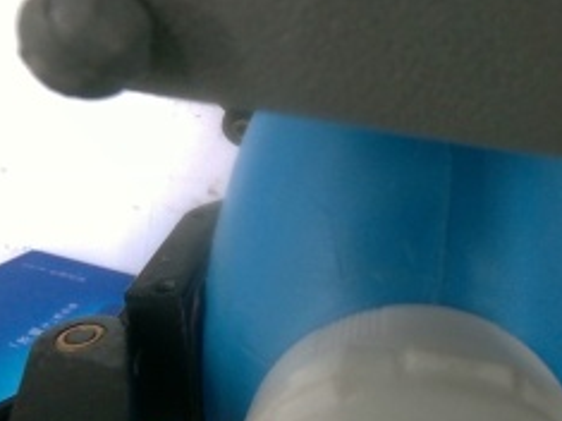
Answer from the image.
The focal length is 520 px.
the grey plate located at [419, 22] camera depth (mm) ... 42
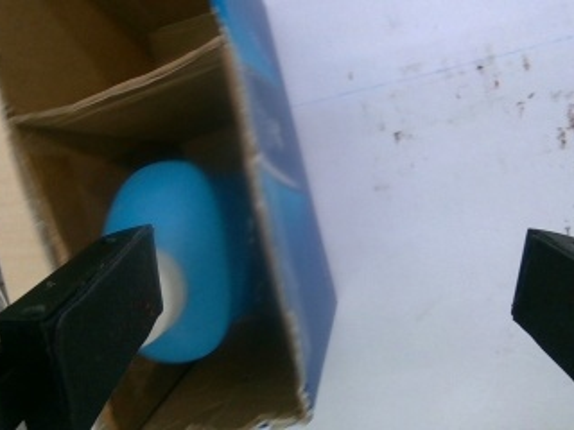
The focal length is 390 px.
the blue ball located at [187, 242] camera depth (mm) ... 157
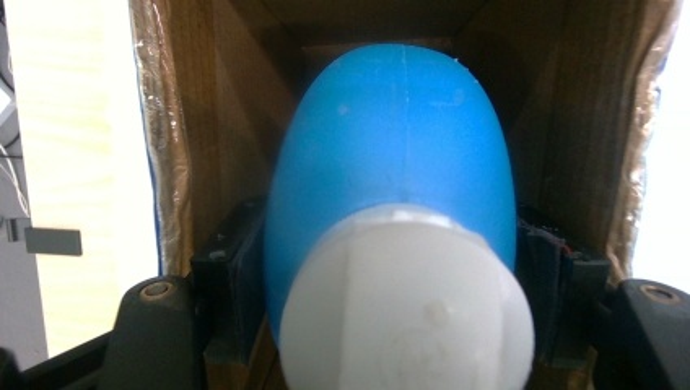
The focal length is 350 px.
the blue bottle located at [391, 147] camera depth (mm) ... 71
